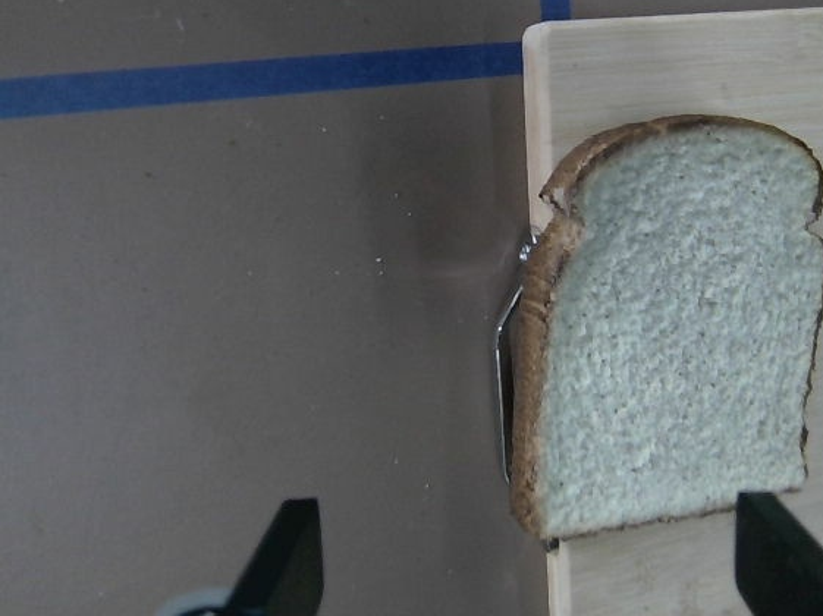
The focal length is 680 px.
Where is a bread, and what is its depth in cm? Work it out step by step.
Pixel: (677, 275)
Edge pixels: (666, 518), (674, 117)
Size in pixels = √((674 − 666)² + (518 − 117)²) = 401 px
Physical size ≈ 13.4 cm
Distance = focal length × physical size / size in pixels = 680 × 13.4 / 401 = 22.7 cm
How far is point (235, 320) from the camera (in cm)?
20.4
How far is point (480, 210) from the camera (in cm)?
21.8
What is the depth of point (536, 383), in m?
0.21
